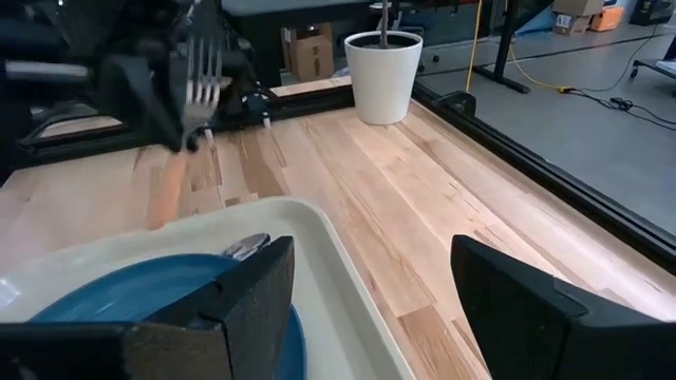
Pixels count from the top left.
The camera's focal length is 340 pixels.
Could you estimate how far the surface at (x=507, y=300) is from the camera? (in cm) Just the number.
7.6
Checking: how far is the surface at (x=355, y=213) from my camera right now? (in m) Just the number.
0.432
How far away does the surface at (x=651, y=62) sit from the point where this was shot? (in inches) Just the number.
121.0
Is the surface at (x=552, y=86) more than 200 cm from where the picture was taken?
Yep
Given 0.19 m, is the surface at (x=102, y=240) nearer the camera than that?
Nope
